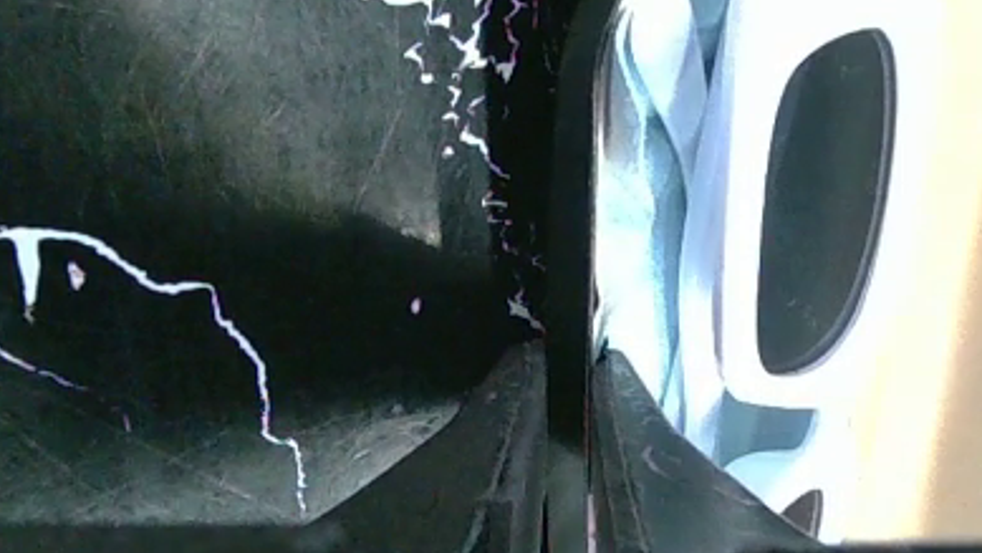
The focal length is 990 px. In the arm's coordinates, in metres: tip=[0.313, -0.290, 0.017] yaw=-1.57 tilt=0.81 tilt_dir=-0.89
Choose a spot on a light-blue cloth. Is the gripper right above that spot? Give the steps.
Light-blue cloth: at (670, 21)
Where the gripper would land: (549, 362)
Gap right in the image ≈ 0.002 m
Gap up in the image ≈ 0.055 m
Image right, in the arm's axes = (cos(yaw), sin(yaw)) = (cos(-1.57), sin(-1.57)) = (0.001, -1.000)
Image up, in the arm's axes = (-sin(yaw), cos(yaw)) = (1.000, 0.001)
Move = gap right × image right + gap up × image up = 0.002 × (0.001, -1.000) + 0.055 × (1.000, 0.001) = (0.055, -0.002) m
Target = tip + move = (0.313, -0.290) + (0.055, -0.002) = (0.368, -0.292) m
Length of the move = √(0.055² + (-0.002)²) = 0.055 m
Lined up (within 0.02 m)? 0.055 ≥ 0.02, so no
